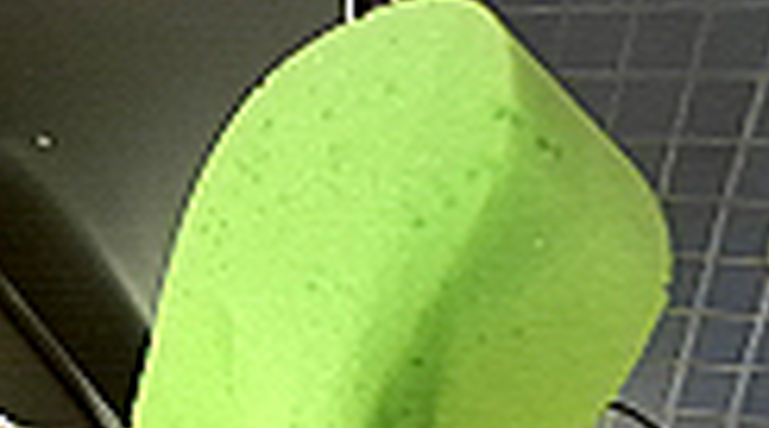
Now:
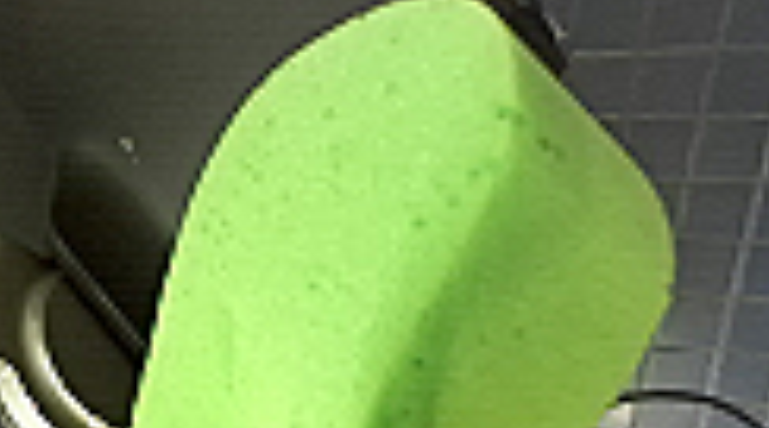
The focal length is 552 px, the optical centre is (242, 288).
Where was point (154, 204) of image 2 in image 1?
[67, 199]
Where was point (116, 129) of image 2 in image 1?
[33, 124]
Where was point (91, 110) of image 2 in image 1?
[9, 104]
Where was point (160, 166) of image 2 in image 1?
[76, 163]
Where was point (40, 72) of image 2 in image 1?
out of view
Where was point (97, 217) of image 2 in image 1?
[10, 211]
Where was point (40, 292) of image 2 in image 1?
out of view
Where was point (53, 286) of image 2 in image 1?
out of view
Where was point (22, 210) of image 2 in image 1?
out of view
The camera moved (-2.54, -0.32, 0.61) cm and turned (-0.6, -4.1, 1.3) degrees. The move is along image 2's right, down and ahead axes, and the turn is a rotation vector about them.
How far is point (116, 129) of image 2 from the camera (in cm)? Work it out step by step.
Same point in image 1: (33, 124)
Lens distortion: small
Corrected for the turn = (33, 124) rotated by (0.6, 4.1, -1.3) degrees = (73, 126)
Disparity in x = 73 - 116 = -43 px
Pixels from centre = 73 - 242 = -169 px
Depth = (focal length * move right - pixels from centre * move ahead) / disparity = (552 * (-2.54) - (-169) * 0.61) / (-43) = (-1402.08 - (-103.09)) / (-43) = -1298.99 / (-43) = 30.2 cm
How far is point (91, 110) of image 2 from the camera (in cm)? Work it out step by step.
Same point in image 1: (9, 104)
Lens distortion: small
Corrected for the turn = (9, 104) rotated by (0.6, 4.1, -1.3) degrees = (50, 107)
Disparity in x = 50 - 91 = -41 px
Pixels from centre = 50 - 242 = -192 px
Depth = (focal length * move right - pixels from centre * move ahead) / disparity = (552 * (-2.54) - (-192) * 0.61) / (-41) = (-1402.08 - (-117.12)) / (-41) = -1284.96 / (-41) = 31.3 cm
